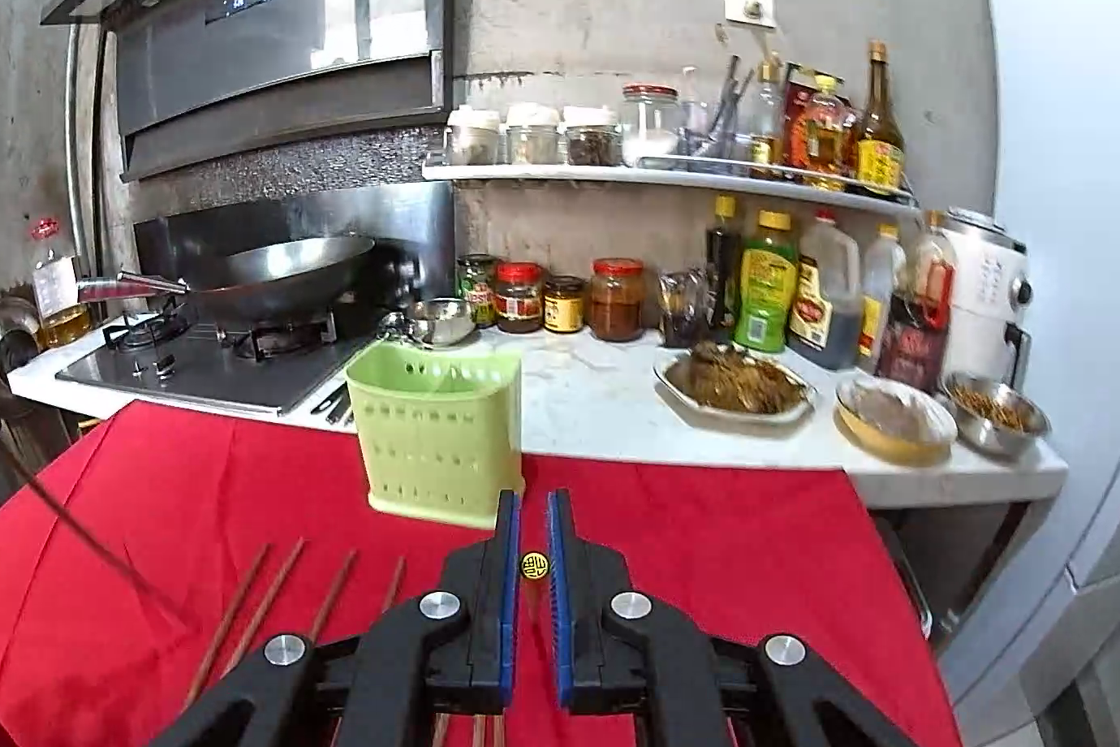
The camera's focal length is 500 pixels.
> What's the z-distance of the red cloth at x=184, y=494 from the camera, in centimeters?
43.9 cm
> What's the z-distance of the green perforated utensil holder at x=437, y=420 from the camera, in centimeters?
39.0 cm
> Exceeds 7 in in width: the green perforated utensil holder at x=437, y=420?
Nope
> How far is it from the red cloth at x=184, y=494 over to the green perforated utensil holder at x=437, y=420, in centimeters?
31.9 cm
